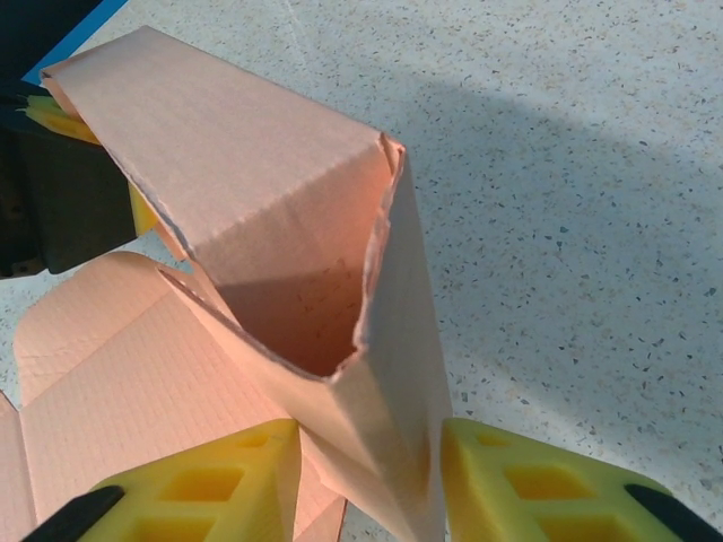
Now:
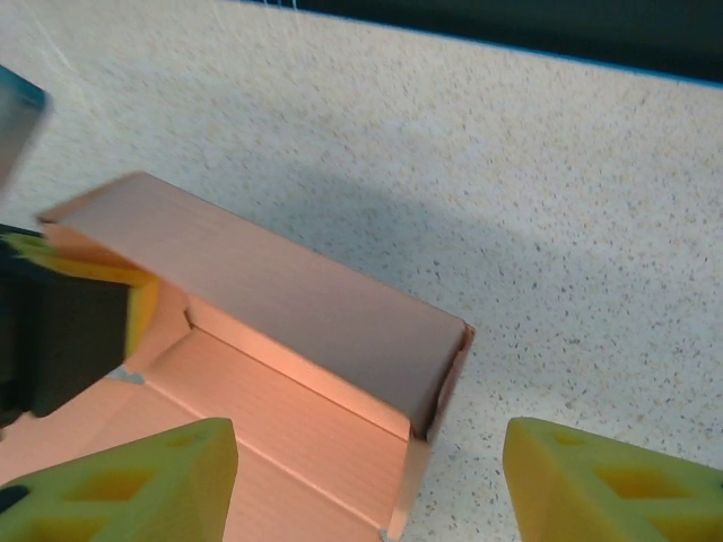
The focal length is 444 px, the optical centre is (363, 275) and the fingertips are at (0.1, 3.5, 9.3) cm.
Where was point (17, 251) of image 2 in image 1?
[25, 106]
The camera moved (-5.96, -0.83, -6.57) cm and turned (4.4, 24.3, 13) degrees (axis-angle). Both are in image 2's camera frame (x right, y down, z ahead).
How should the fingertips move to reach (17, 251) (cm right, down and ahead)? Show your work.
Match in image 1: (25, 106)
Lens distortion: small
Corrected for the turn = (25, 106) rotated by (-4.4, -24.3, -13) degrees = (-494, 205)
Disparity in x = -494 - 17 = -511 px
Pixels from centre = -494 - 363 = -857 px
Depth = (focal length · move right - pixels from centre · move ahead) / disparity = (444 · (-5.96) - (-857) · (-6.57)) / (-511) = (-2646.24 - 5630.49) / (-511) = -8276.73 / (-511) = 16.2 cm
Right of the camera ≈ -12.8 cm
Down from the camera ≈ -0.9 cm
From the fingertips = (right, down, depth) - fingertips = (-12.8, -0.9, 16.2) - (0.1, 3.5, 9.3) = (-12.9, -4.4, 6.9) cm
Between the fingers? no
